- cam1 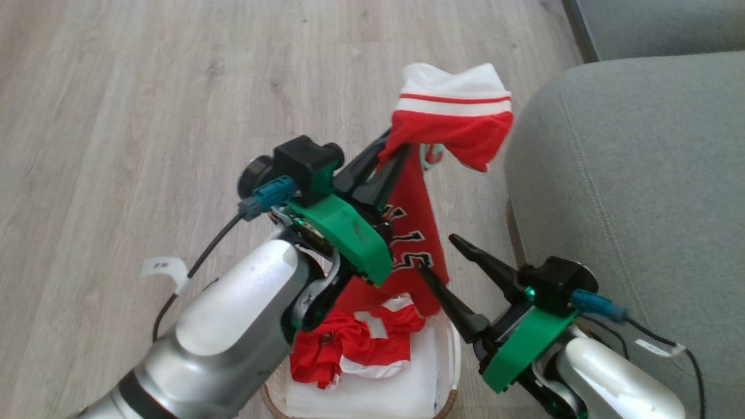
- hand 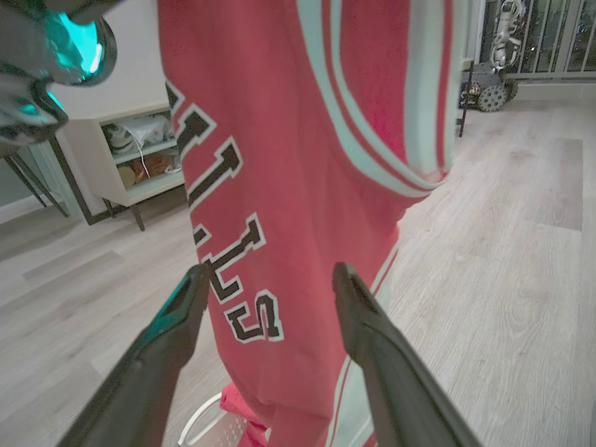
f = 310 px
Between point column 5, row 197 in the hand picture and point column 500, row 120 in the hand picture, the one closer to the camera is point column 5, row 197 in the hand picture.
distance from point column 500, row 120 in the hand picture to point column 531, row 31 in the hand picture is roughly 4.6 feet
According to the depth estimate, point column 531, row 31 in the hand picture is 10.2 feet from the camera.
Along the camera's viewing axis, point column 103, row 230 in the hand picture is 4.8 feet out.
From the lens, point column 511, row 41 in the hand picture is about 8.8 feet away.
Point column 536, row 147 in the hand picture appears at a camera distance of 6.1 feet.
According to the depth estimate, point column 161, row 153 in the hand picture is 5.1 feet from the camera.
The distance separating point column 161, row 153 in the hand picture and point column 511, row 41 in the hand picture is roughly 9.7 feet.
